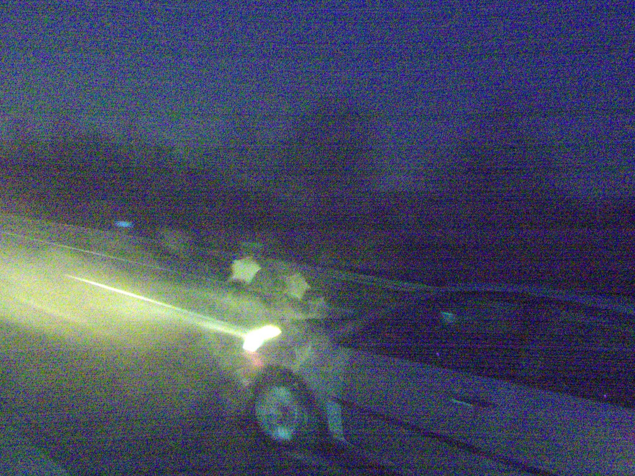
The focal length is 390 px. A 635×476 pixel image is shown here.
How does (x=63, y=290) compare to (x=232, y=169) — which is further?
(x=232, y=169)

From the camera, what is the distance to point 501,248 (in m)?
16.4

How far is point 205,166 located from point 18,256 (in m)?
16.2

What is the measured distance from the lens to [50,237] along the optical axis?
83.8 feet

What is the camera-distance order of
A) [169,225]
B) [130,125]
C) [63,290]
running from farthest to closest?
[130,125] → [169,225] → [63,290]

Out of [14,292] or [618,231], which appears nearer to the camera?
[14,292]

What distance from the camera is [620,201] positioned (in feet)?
59.5

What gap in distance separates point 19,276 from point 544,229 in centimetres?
1811

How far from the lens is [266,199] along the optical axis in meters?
24.6

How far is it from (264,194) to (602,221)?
17.5 meters

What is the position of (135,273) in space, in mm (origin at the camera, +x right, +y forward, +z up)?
(-5447, 12155, -1024)

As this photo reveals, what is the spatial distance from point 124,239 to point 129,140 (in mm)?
14799

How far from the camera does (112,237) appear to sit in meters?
22.9

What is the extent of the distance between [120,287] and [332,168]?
58.1 ft

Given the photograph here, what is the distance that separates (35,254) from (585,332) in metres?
16.2

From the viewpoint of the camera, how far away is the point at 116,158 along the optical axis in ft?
110

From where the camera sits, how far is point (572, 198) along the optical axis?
16965mm

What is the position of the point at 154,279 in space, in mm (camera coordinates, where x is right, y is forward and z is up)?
(-4571, 11354, -1142)

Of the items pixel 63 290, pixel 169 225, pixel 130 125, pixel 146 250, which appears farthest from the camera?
pixel 130 125

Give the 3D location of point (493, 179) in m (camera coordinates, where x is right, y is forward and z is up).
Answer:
(8.26, 17.89, 2.62)

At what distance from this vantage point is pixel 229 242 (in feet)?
81.6

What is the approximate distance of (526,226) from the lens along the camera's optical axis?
19.1m

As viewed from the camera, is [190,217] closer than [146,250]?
No
